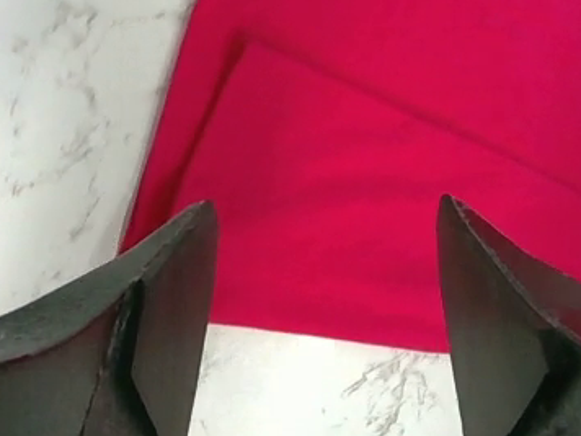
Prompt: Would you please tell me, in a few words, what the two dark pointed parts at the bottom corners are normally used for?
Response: Gripping and holding objects

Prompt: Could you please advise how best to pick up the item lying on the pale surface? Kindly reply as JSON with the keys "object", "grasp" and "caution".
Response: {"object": "folded red cloth", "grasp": "pinch a folded edge or corner and lift gently", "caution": "it is soft and may unfold when lifted"}

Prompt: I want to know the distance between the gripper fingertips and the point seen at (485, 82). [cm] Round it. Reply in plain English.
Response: About 26 cm from the point seen at (485, 82).

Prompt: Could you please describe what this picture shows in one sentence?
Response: A bright red cloth with a visible fold lies on a white, grey-veined marble-look surface, with two dark gripper fingers at the lower corners.

